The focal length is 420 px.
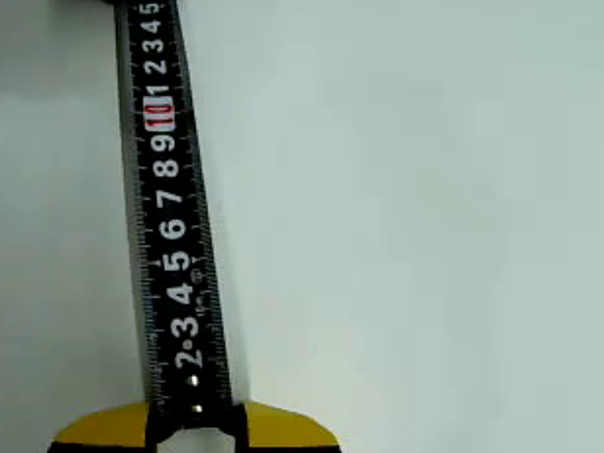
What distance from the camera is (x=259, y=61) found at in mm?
150

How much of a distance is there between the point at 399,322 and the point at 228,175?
80 millimetres

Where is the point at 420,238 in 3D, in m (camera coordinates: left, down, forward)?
(-0.045, 0.005, 0.152)

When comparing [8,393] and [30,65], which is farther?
[30,65]

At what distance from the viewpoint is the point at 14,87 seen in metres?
0.128

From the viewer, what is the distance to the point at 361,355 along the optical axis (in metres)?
0.140

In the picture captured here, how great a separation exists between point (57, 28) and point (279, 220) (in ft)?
0.400

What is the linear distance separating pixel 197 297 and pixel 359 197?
0.069 metres

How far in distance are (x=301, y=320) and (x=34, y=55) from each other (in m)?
0.147

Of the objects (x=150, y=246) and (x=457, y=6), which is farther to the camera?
(x=457, y=6)

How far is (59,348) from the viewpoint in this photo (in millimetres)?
117

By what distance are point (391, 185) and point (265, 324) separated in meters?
0.068

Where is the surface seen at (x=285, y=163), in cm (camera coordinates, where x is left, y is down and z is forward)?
(0.6, -2.2, 14.5)

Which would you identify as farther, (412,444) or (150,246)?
(412,444)

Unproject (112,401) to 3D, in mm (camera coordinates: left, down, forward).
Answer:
(59, 59, 118)

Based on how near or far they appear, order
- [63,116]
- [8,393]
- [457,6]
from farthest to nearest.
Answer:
1. [457,6]
2. [63,116]
3. [8,393]

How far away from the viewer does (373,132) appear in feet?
0.511

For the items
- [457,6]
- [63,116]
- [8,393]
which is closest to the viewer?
[8,393]

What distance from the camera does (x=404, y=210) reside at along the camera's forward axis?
0.153m

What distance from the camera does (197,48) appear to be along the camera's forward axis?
0.146m

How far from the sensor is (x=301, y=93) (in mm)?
152

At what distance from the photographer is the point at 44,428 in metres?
0.110

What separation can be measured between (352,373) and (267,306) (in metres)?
0.038
